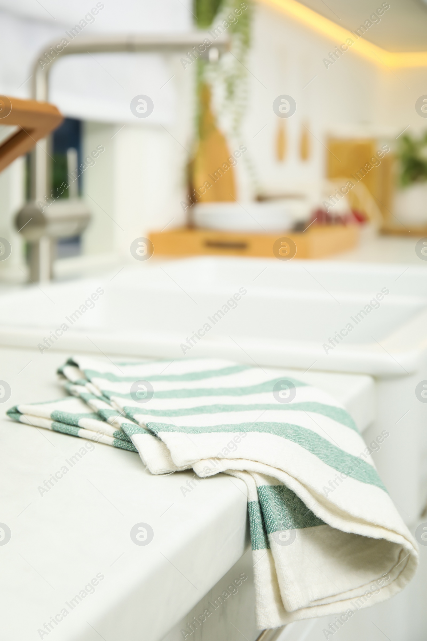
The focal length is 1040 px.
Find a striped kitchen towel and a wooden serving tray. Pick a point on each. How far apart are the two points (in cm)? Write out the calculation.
Striped kitchen towel: pixel (278, 468), depth ~ 102.9 cm
Wooden serving tray: pixel (257, 242), depth ~ 199.0 cm
Gap in the image plane ~ 29.7 cm
Depth gap = 199.0 - 102.9 = 96.1 cm
Total distance = sqrt(gap in the image plane**2 + depth gap**2) = sqrt(29.7**2 + 96.1**2) = 100.6 cm
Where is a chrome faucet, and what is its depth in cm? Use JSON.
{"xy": [73, 206], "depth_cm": 158.9}
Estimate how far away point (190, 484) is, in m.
1.018
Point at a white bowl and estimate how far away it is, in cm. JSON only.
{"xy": [251, 216], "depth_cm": 204.0}
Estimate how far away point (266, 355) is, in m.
1.234
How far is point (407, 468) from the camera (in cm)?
121.2
